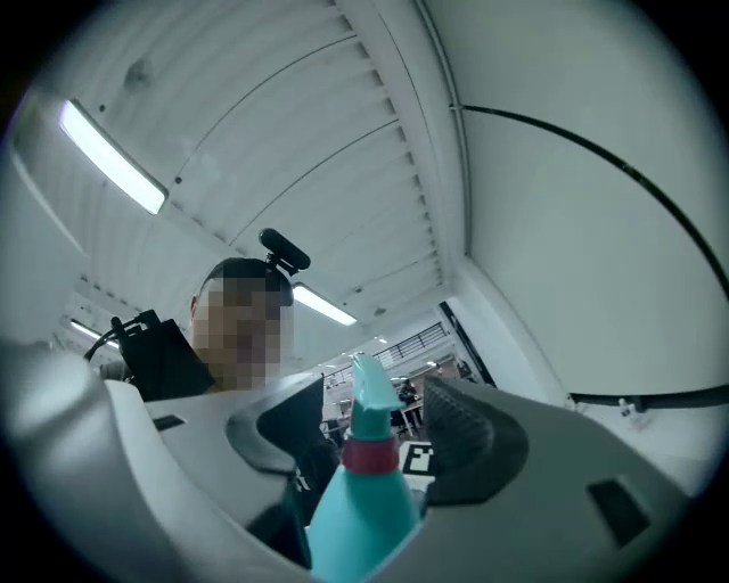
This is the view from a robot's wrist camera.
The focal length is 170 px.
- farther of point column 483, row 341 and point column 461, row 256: Point column 483, row 341
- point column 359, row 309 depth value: 2.97 m
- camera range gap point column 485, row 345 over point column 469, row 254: 0.61 m
